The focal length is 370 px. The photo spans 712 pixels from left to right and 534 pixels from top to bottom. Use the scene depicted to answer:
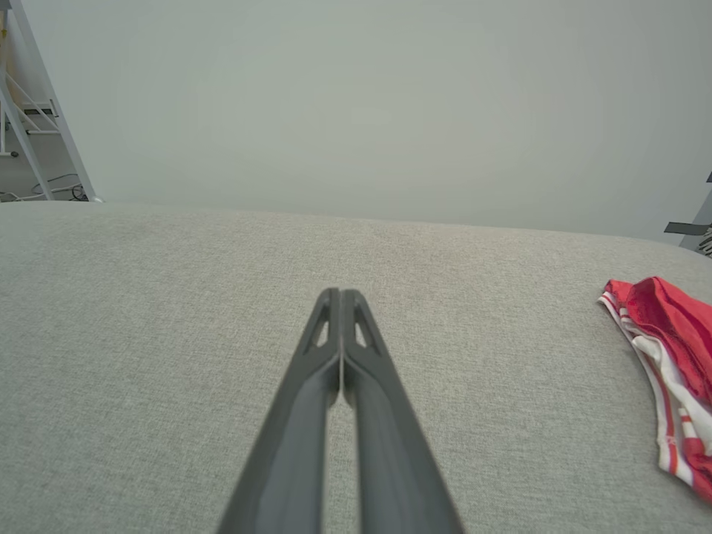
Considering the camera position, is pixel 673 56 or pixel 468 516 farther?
pixel 673 56

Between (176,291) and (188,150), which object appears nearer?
(176,291)

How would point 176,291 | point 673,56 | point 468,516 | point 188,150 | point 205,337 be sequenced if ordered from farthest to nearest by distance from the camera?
point 188,150 > point 673,56 > point 176,291 > point 205,337 > point 468,516

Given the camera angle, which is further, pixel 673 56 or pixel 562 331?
pixel 673 56

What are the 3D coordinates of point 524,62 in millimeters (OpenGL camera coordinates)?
(242, 294, -535)

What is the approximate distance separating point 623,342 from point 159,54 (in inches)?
29.85

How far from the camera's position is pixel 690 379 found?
9.11 inches

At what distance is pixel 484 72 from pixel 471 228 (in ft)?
0.845

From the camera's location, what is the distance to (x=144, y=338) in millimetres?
274

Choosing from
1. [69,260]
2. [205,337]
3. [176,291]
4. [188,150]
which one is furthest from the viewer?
[188,150]

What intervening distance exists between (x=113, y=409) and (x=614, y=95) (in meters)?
0.709

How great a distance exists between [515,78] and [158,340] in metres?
0.581

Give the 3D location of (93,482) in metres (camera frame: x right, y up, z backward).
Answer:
(-0.148, -0.123, -0.192)

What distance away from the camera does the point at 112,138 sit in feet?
2.323

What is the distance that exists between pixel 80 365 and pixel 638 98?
746 millimetres

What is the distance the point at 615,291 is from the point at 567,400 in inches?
5.28

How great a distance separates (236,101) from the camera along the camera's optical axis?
0.627m

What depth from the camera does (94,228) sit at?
1.401 feet

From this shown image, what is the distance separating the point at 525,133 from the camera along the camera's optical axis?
59.1 centimetres

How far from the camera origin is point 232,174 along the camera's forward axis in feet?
2.335

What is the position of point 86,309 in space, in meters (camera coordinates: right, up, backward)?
(-0.234, -0.037, -0.298)

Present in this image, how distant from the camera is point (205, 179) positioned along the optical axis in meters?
0.728

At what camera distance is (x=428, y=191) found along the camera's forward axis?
0.669m
